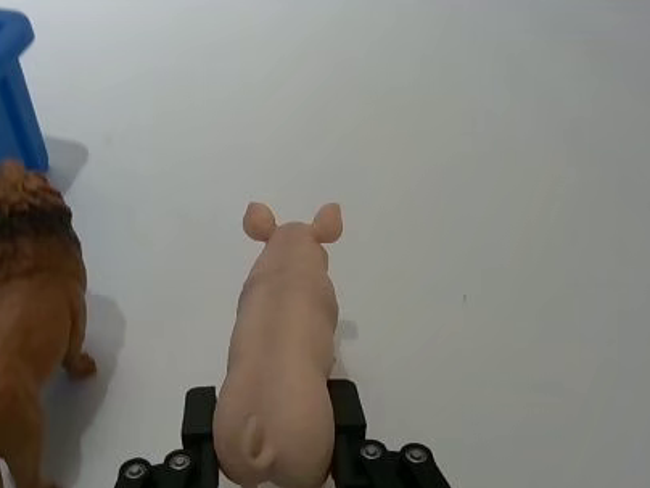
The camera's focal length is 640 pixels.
Under 9cm from the camera, the pale pink plastic pig at (280, 322)? -> No.
Under 60cm from the camera, the point at (16, 148)? -> Yes.
Under 35cm from the camera, the point at (501, 297)? -> Yes.
Under 10cm from the camera, the point at (4, 343)? -> No.
Under 9.5cm from the camera, the point at (264, 408)? -> No.
Under 60cm from the camera, the point at (218, 33)? -> Yes.
Which has more distance from the camera: the point at (504, 100) or the point at (435, 7)? -> point at (435, 7)
